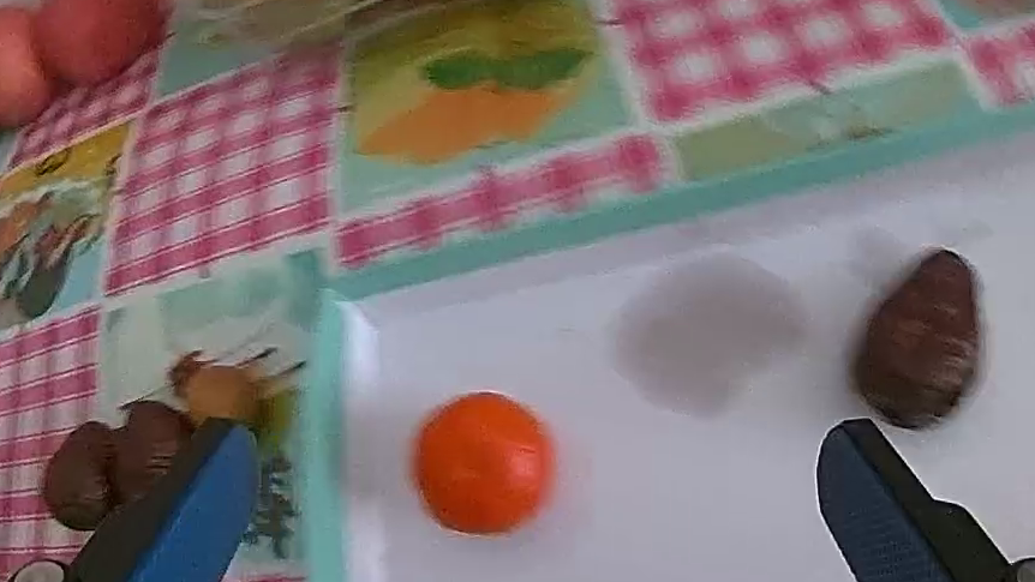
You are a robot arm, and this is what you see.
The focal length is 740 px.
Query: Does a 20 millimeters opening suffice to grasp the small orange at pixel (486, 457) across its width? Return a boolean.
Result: False
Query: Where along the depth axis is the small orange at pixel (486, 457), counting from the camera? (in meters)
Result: 0.183 meters
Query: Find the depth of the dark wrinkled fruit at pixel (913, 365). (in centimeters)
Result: 16.7 centimeters
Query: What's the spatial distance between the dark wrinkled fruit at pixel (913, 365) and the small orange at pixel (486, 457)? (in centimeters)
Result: 11.2 centimeters
